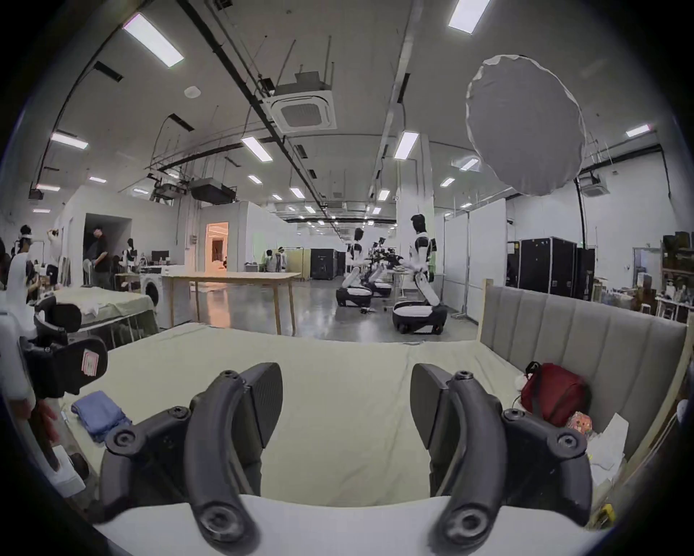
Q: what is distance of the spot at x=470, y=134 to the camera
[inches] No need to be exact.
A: 40 in.
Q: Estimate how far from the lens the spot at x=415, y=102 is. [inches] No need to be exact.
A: Somewhere near 150 in.
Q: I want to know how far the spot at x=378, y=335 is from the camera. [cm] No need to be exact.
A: 252 cm or so.
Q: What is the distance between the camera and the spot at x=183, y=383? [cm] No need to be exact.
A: It's roughly 54 cm from the lens.
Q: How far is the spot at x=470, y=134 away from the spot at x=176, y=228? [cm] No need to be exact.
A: 892 cm
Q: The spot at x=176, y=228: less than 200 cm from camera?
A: No.
